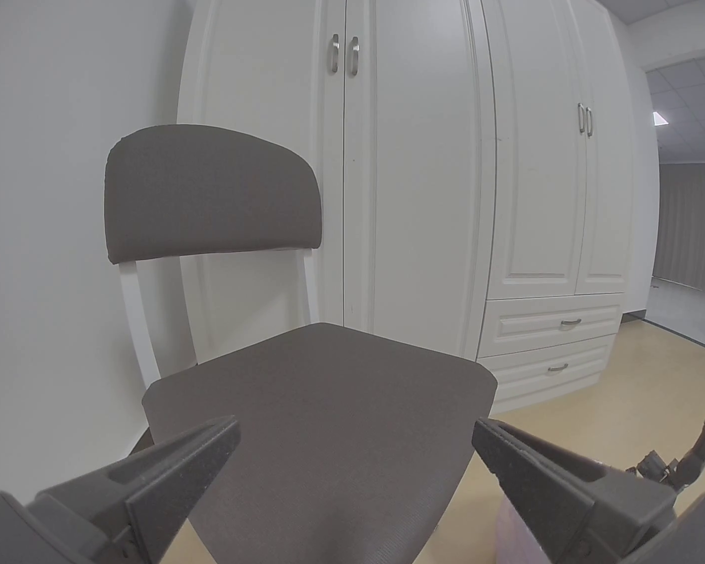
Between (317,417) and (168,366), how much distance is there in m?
0.806

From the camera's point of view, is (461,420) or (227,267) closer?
(461,420)

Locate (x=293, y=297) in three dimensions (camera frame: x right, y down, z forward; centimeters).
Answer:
(-14.0, 3.5, 60.6)

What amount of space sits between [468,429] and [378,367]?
15.3 centimetres

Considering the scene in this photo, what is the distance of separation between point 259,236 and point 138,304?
0.717 ft

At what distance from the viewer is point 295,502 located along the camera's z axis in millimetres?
151

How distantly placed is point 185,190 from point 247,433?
1.071 ft

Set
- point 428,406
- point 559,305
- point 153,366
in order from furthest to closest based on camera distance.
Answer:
point 559,305 → point 153,366 → point 428,406

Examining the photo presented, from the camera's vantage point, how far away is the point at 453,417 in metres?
0.244

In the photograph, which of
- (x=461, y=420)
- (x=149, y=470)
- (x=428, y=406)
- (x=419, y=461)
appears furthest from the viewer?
(x=428, y=406)

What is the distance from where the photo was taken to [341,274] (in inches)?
24.10

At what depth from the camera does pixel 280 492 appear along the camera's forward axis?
15.9 centimetres

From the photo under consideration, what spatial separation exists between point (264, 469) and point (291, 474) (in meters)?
0.024

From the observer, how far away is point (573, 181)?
24.90 inches

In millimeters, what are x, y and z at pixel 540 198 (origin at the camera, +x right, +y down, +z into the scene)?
(546, -249, 632)

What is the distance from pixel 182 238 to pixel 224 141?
0.569 ft

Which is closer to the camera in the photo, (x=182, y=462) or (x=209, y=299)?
(x=182, y=462)

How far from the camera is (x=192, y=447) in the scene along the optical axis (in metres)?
0.062

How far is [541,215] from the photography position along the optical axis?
64.3cm

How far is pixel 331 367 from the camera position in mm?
350

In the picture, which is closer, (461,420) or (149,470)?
(149,470)

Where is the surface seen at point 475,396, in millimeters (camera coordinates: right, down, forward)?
(150, 139, 279)

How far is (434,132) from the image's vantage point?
1.845ft
